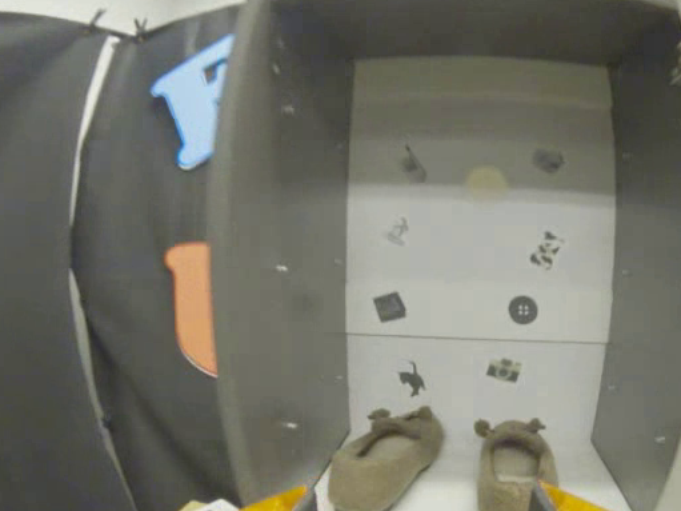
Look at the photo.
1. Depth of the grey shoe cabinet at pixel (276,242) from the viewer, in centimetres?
38.2 centimetres
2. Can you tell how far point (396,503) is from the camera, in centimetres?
37.9 centimetres
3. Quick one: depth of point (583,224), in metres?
0.499 metres
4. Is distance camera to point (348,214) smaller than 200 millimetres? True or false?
false
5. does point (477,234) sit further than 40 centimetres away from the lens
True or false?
true
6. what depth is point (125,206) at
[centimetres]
94.5 centimetres
